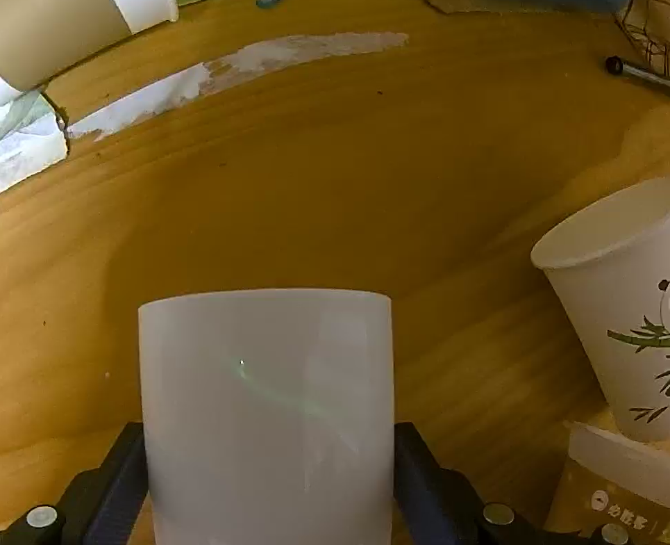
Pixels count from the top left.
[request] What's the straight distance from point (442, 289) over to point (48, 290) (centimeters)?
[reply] I get 14.2 centimeters.
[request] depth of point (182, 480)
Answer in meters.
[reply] Roughly 0.081 meters.
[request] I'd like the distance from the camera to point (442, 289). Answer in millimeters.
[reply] I'd say 153 millimeters.
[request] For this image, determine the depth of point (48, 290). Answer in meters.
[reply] Looks like 0.126 meters.
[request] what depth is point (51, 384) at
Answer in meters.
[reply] Close to 0.119 meters.
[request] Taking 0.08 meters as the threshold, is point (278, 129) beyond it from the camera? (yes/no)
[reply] yes
